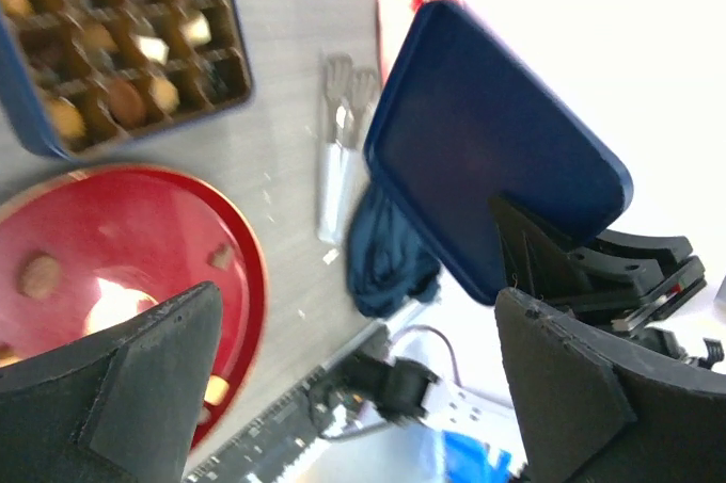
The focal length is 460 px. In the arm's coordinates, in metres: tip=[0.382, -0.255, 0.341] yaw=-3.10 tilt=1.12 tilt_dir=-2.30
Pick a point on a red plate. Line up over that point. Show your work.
Red plate: pixel (132, 224)
Going straight down, the gripper lands at: (2, 214)
Offset right in the image ~ 0.099 m
Offset up in the image ~ -0.021 m
Image right, in the arm's axes = (cos(yaw), sin(yaw)) = (cos(-3.10), sin(-3.10)) = (-0.999, -0.042)
Image up, in the arm's axes = (-sin(yaw), cos(yaw)) = (0.042, -0.999)
Move = offset right * image right + offset up * image up = 0.099 * (-0.999, -0.042) + (-0.021) * (0.042, -0.999) = (-0.100, 0.017) m
Target = tip + move = (0.382, -0.255) + (-0.100, 0.017) = (0.282, -0.238) m
Length of the move = sqrt((-0.100)**2 + 0.017**2) = 0.101 m
Lined up before the move (within 0.02 m)? 0.101 >= 0.02, so no
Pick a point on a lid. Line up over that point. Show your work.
Lid: pixel (475, 137)
Going straight down, the gripper lands at: (2, 214)
Offset right in the image ~ 0.196 m
Offset up in the image ~ 0.053 m
Image right, in the arm's axes = (cos(yaw), sin(yaw)) = (cos(-3.10), sin(-3.10)) = (-0.999, -0.042)
Image up, in the arm's axes = (-sin(yaw), cos(yaw)) = (0.042, -0.999)
Move = offset right * image right + offset up * image up = 0.196 * (-0.999, -0.042) + 0.053 * (0.042, -0.999) = (-0.194, -0.061) m
Target = tip + move = (0.382, -0.255) + (-0.194, -0.061) = (0.188, -0.316) m
Length of the move = sqrt((-0.194)**2 + (-0.061)**2) = 0.203 m
Lined up before the move (within 0.02 m)? 0.203 >= 0.02, so no
